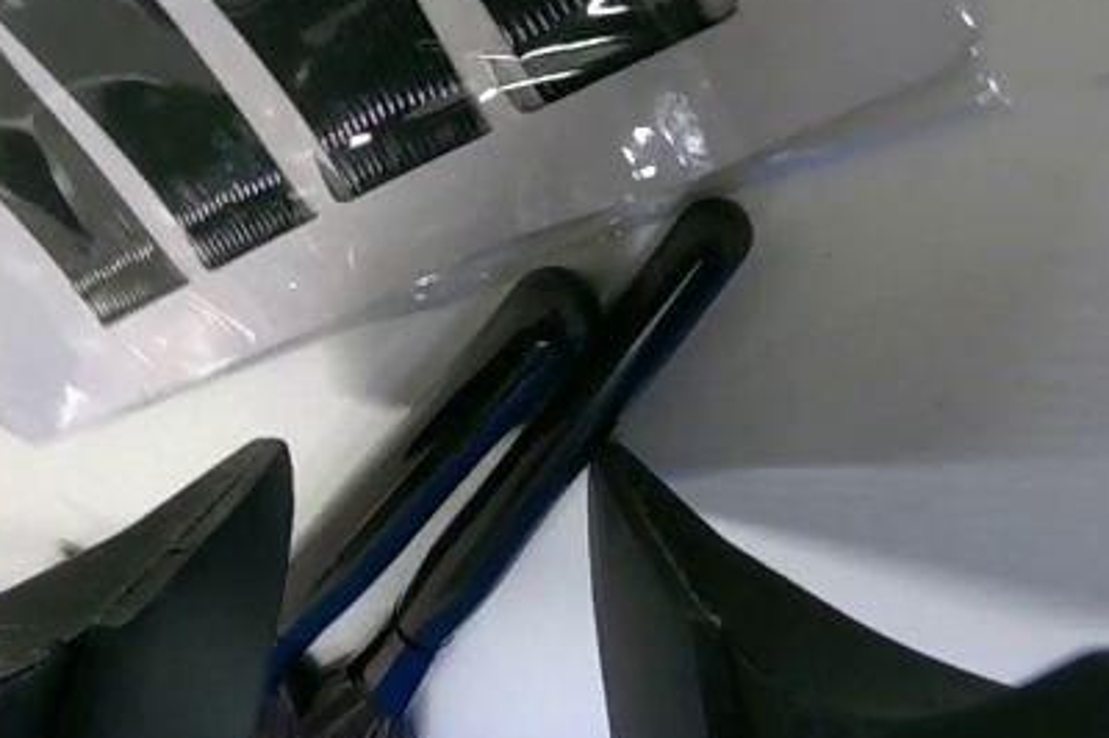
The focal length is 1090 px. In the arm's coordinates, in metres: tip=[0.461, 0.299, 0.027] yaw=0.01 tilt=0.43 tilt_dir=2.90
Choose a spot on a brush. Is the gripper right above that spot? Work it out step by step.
Brush: at (372, 681)
Where the gripper would land: (436, 467)
Gap right in the image ≈ -0.013 m
Gap up in the image ≈ -0.064 m
Image right, in the arm's axes = (cos(yaw), sin(yaw)) = (cos(0.01), sin(0.01)) = (1.000, 0.010)
Image up, in the arm's axes = (-sin(yaw), cos(yaw)) = (-0.010, 1.000)
Move = gap right · image right + gap up · image up = -0.013 · (1.000, 0.010) + (-0.064) · (-0.010, 1.000) = (-0.012, -0.064) m
Target = tip + move = (0.461, 0.299) + (-0.012, -0.064) = (0.449, 0.235) m
Distance to move = √((-0.012)² + (-0.064)²) = 0.065 m
Lined up (within 0.02 m)? 0.065 ≥ 0.02, so no
